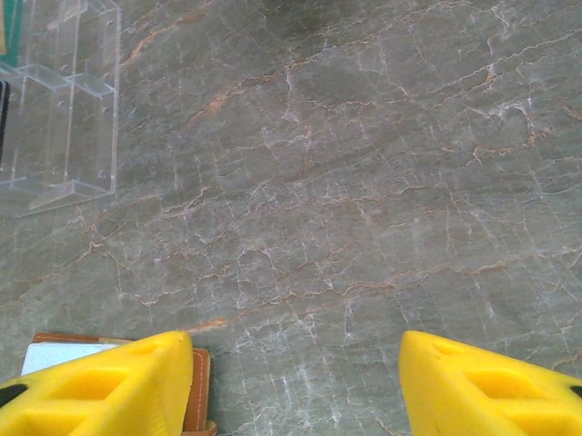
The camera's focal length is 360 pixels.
**Please determine how far apart point (18, 67) and point (232, 211) are. In centimeters, please.**
32 centimeters

**Please verify whether the lens is less than 20 centimeters from point (275, 186). Answer yes or no.**
no

**Camera distance of point (18, 67) (centimeters)?**
37 centimeters

**Please tell me whether point (232, 211) or point (38, 251) is farther from the camera.**
point (38, 251)

